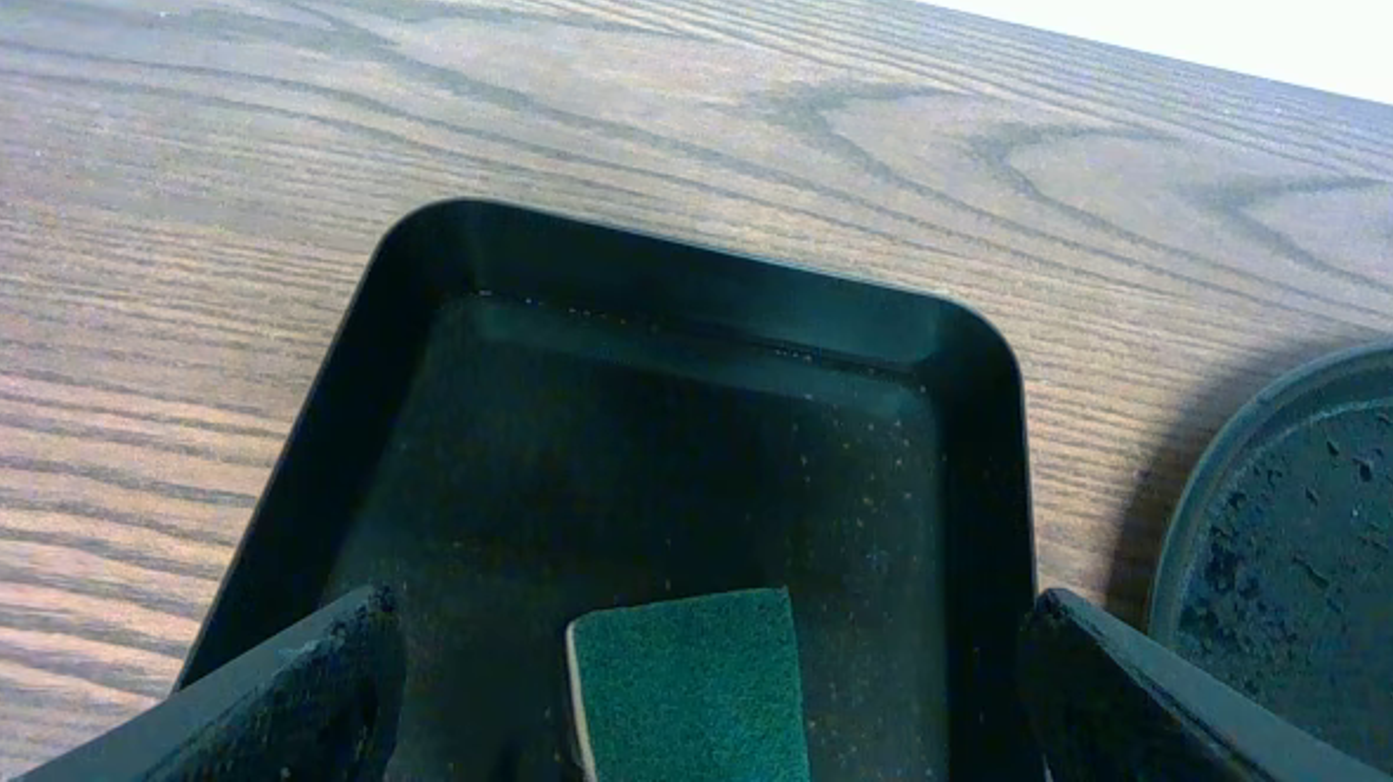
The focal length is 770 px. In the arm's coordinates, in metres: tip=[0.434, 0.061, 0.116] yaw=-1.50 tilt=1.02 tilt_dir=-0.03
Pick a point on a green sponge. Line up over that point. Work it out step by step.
Green sponge: at (685, 665)
Going straight down, the gripper lands at: (639, 719)
Gap right in the picture ≈ 0.011 m
Gap up in the picture ≈ 0.011 m
Picture right, in the arm's axes = (cos(yaw), sin(yaw)) = (cos(-1.50), sin(-1.50)) = (0.071, -0.997)
Picture up, in the arm's axes = (-sin(yaw), cos(yaw)) = (0.997, 0.071)
Move = gap right × picture right + gap up × picture up = 0.011 × (0.071, -0.997) + 0.011 × (0.997, 0.071) = (0.012, -0.010) m
New position = tip + move = (0.434, 0.061) + (0.012, -0.010) = (0.446, 0.051) m
Length of the move = √(0.012² + (-0.010)²) = 0.016 m
Lined up before moving (within 0.02 m)? 0.016 < 0.02, so yes
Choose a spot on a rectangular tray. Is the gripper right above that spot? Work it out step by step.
Rectangular tray: at (626, 419)
Going straight down, the gripper lands at: (639, 719)
Gap right in the picture ≈ -0.007 m
Gap up in the picture ≈ 0.090 m
Picture right, in the arm's axes = (cos(yaw), sin(yaw)) = (cos(-1.50), sin(-1.50)) = (0.071, -0.997)
Picture up, in the arm's axes = (-sin(yaw), cos(yaw)) = (0.997, 0.071)
Move = gap right × picture right + gap up × picture up = -0.007 × (0.071, -0.997) + 0.090 × (0.997, 0.071) = (0.089, 0.013) m
New position = tip + move = (0.434, 0.061) + (0.089, 0.013) = (0.523, 0.074) m
Length of the move = √(0.089² + 0.013²) = 0.090 m
Lined up (within 0.02 m)? 0.090 ≥ 0.02, so no
